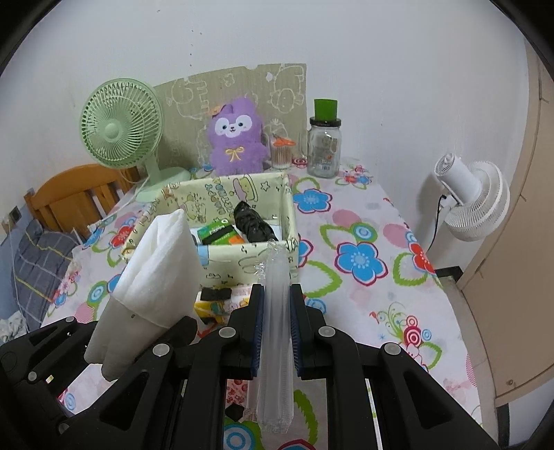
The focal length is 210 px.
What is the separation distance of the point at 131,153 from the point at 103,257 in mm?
226

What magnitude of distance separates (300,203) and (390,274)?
219 millimetres

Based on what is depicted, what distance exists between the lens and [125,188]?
0.585m

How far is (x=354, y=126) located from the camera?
0.524 metres

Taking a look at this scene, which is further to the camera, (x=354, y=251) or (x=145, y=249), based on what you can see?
(x=354, y=251)

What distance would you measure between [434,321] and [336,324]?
138 mm

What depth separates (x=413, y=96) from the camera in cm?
43.5

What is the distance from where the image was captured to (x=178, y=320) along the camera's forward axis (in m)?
0.096

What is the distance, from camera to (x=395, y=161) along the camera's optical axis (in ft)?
1.917

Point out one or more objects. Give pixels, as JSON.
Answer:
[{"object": "clear sleeve", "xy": [275, 346]}]

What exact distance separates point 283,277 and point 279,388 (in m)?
0.061

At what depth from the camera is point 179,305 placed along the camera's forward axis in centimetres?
9.6

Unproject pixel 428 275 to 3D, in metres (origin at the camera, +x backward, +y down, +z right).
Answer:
(-0.260, 0.058, 0.233)

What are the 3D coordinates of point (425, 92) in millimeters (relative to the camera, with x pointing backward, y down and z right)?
(-415, -444, 461)

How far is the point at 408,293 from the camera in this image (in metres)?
0.243

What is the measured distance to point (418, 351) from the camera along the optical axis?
0.592ft

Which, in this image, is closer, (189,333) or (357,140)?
(189,333)

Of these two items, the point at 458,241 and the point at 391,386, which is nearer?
the point at 391,386
